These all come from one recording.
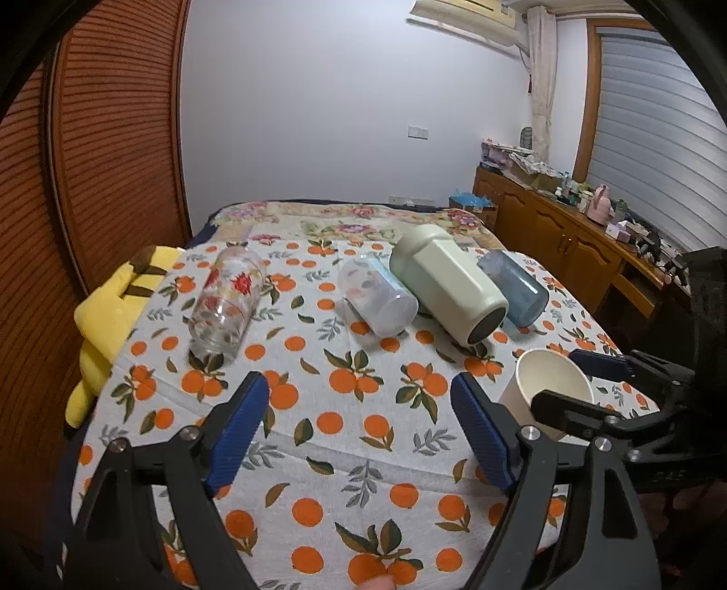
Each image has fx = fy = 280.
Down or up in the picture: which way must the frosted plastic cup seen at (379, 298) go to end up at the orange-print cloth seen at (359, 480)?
Down.
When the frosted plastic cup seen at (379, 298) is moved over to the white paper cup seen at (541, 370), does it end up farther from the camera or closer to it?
Closer.
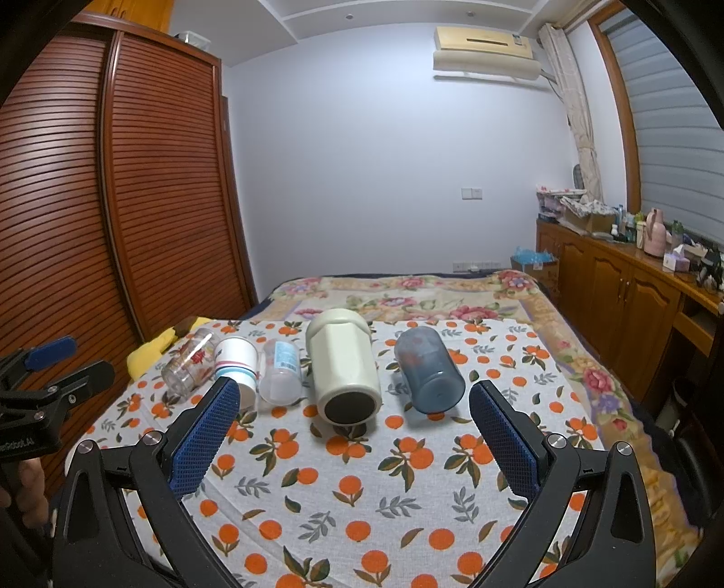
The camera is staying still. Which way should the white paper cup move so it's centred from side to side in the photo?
Right.
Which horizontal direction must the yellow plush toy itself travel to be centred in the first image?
Right.
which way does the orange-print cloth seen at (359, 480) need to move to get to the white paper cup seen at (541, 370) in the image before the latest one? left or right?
Right.
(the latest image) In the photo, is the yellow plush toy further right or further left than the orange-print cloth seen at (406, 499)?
Left.
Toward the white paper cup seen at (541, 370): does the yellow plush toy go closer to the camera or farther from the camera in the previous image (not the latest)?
Closer.
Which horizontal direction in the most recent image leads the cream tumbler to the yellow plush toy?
Left.
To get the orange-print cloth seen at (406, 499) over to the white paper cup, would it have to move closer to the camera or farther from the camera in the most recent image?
Farther.
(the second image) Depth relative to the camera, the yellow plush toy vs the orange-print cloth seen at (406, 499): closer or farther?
Farther.
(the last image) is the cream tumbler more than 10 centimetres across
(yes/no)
No.
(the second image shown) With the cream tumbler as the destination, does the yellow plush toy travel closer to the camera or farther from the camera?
Closer.
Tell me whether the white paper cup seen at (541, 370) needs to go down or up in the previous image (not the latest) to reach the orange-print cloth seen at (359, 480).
Down.
